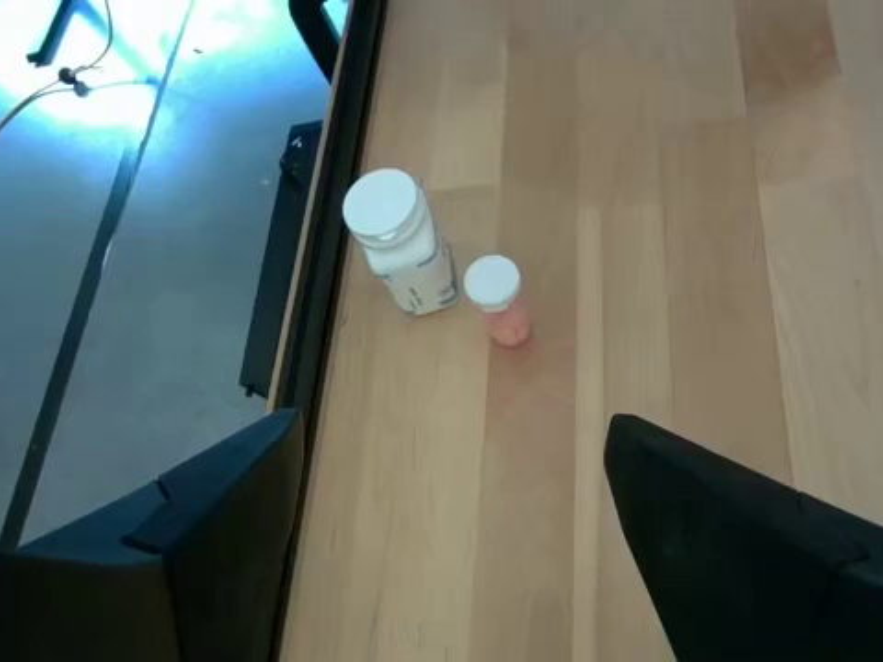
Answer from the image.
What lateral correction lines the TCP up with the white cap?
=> From here, 3.3 centimetres to the right.
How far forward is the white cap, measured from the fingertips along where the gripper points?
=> 17.2 centimetres forward.
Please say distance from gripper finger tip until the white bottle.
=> My estimate: 19.4 centimetres.
